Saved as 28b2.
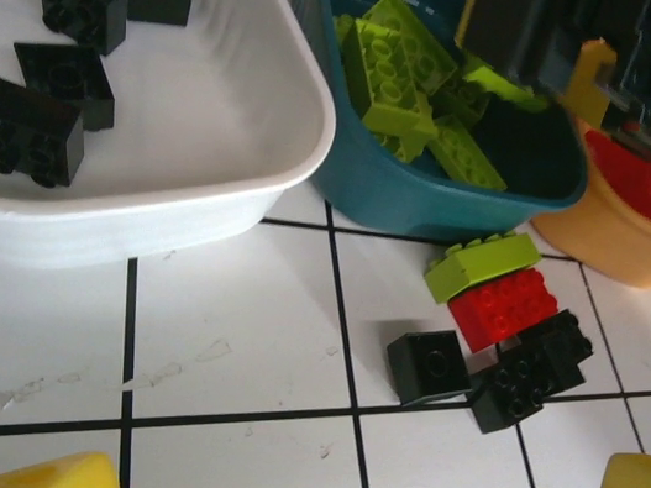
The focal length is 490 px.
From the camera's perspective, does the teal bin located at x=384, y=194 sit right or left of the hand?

right

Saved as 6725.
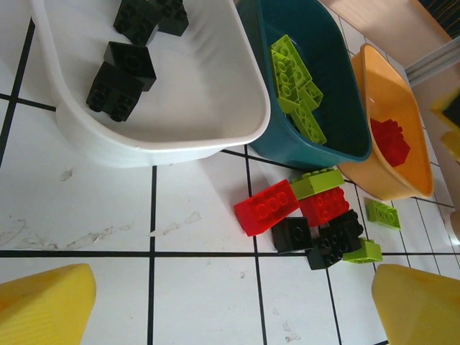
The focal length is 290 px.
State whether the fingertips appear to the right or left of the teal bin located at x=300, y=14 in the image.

left

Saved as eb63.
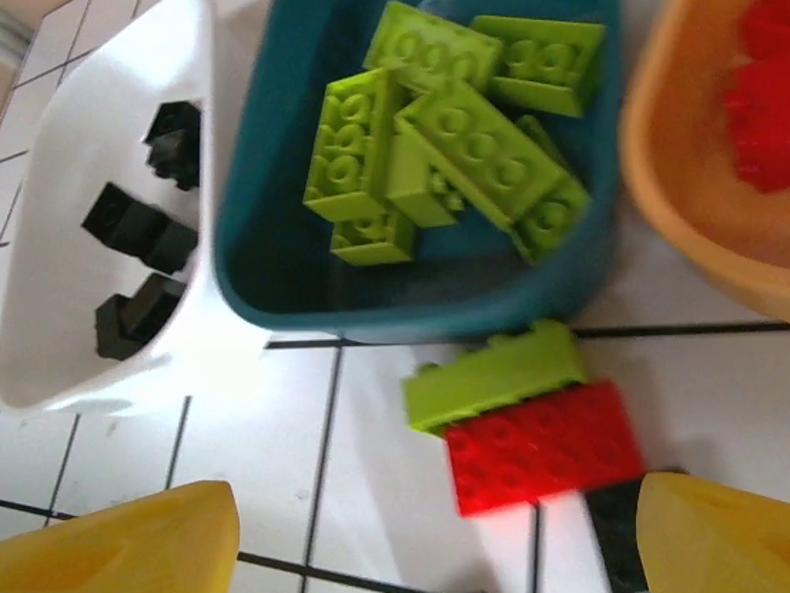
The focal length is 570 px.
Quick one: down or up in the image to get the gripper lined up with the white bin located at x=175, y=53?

up

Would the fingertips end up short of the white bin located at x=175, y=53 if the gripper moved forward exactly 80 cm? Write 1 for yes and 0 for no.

0

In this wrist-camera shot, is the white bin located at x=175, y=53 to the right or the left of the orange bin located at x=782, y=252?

left

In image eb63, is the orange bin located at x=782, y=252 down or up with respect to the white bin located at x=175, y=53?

down

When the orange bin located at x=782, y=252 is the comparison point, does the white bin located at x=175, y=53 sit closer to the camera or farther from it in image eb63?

farther

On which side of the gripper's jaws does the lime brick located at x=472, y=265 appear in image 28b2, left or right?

right

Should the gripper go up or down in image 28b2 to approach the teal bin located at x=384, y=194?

up

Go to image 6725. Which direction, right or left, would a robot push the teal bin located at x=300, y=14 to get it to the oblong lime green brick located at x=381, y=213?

right

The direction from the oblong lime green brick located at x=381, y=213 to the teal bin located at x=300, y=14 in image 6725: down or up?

up

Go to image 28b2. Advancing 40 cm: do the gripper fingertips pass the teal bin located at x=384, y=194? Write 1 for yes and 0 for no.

1

